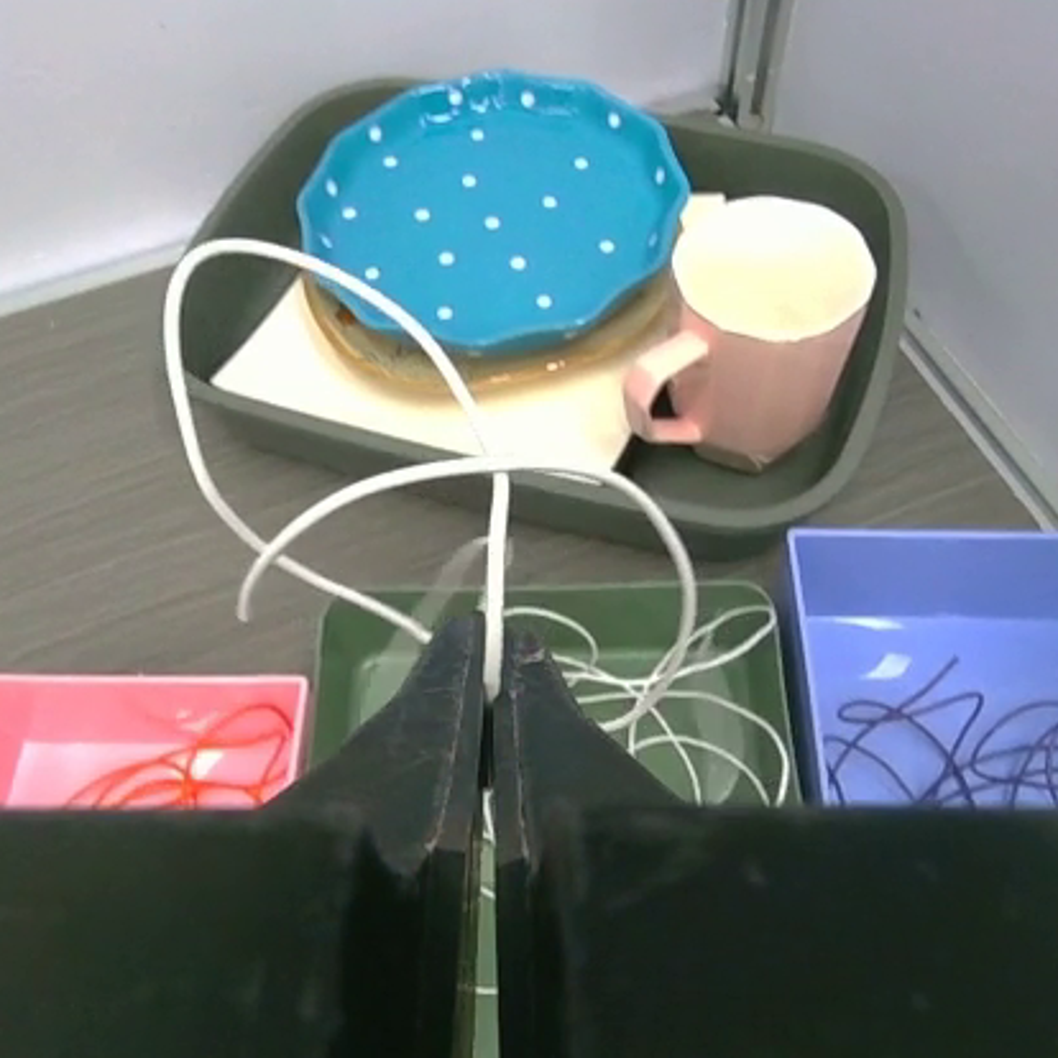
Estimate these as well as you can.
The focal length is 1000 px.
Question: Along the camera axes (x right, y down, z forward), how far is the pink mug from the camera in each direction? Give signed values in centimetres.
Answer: (11.1, -10.9, 41.6)

